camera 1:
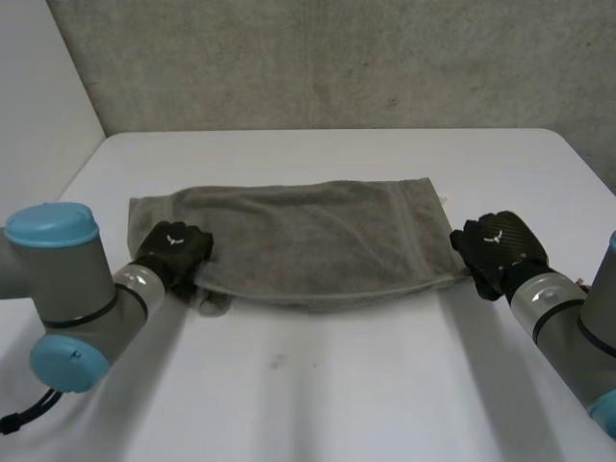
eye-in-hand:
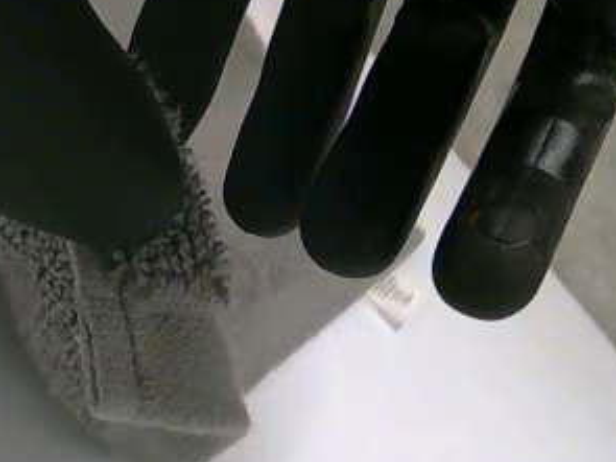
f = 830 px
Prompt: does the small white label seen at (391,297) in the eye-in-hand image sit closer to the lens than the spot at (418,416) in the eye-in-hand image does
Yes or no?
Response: No.

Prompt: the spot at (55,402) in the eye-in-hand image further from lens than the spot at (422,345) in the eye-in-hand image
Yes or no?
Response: No.

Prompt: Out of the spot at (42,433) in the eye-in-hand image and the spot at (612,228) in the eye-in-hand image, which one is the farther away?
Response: The spot at (612,228) in the eye-in-hand image.

